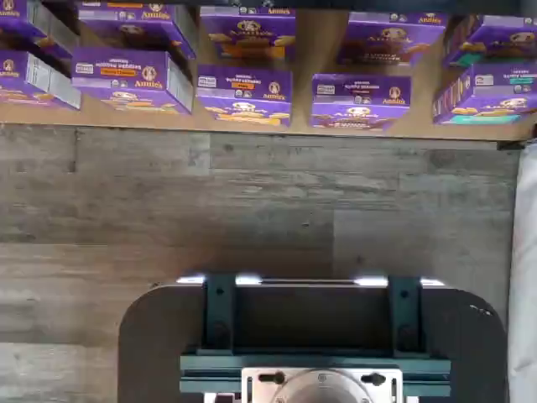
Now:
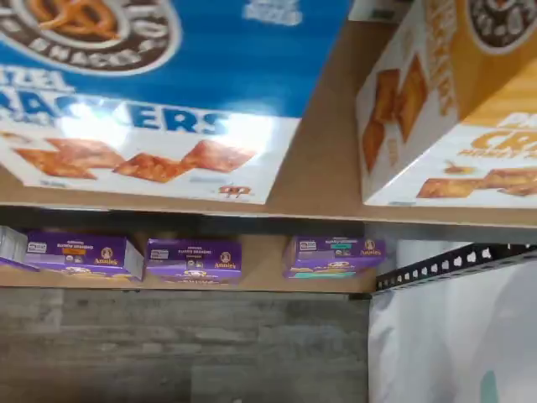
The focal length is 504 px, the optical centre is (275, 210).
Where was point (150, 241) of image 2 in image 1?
[315, 76]
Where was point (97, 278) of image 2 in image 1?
[251, 120]
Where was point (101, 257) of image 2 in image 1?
[269, 92]
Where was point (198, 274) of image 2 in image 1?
[359, 113]
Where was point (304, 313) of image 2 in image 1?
[449, 162]
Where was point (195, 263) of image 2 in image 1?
[362, 98]
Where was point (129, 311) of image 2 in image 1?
[272, 156]
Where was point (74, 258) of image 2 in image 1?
[243, 92]
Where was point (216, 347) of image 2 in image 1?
[356, 193]
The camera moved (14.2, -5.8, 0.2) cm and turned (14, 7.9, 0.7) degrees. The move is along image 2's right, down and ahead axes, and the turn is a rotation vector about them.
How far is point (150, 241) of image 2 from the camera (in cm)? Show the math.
Same point in image 1: (315, 76)
Lens distortion: small
With the camera's turn undone = (315, 76) rotated by (-14, -7.9, -0.7) degrees = (244, 202)
Parallax in x = 244 - 150 = 94 px
Pixels from centre = 244 - 275 = -31 px
Depth = (focal length · move right - pixels from centre · move ahead) / parallax = (504 · 14.2 - (-31) · 0.2) / 94 = (7156.8 - (-6.2)) / 94 = 7163 / 94 = 76.2 cm
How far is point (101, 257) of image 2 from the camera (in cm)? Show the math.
Same point in image 1: (269, 92)
Lens distortion: small
With the camera's turn undone = (269, 92) rotated by (-14, -7.9, -0.7) degrees = (199, 217)
Parallax in x = 199 - 101 = 98 px
Pixels from centre = 199 - 275 = -76 px
Depth = (focal length · move right - pixels from centre · move ahead) / parallax = (504 · 14.2 - (-76) · 0.2) / 98 = (7156.8 - (-15.2)) / 98 = 7172 / 98 = 73.2 cm
